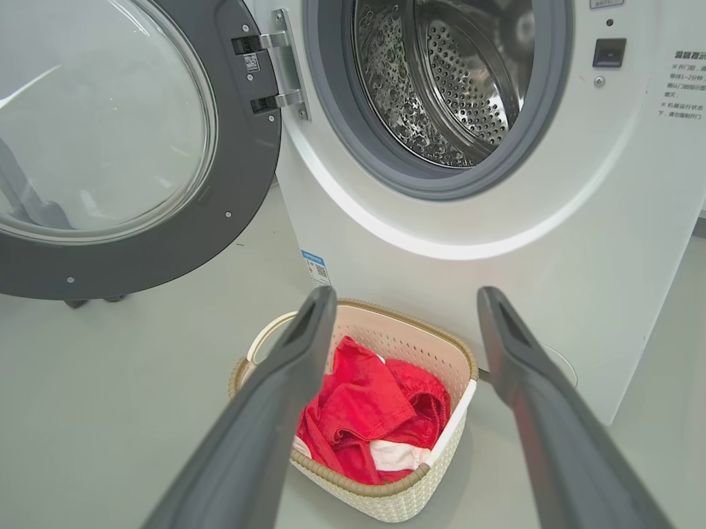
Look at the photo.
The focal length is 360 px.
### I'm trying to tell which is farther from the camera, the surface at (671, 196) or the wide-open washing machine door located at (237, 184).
wide-open washing machine door located at (237, 184)

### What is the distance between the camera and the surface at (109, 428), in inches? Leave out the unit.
25.0

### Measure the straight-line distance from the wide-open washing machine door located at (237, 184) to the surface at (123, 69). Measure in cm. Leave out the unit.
17.0

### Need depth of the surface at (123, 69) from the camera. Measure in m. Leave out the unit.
0.417

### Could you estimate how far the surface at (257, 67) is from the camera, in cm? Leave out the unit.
49.4

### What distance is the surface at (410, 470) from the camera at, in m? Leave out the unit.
0.444

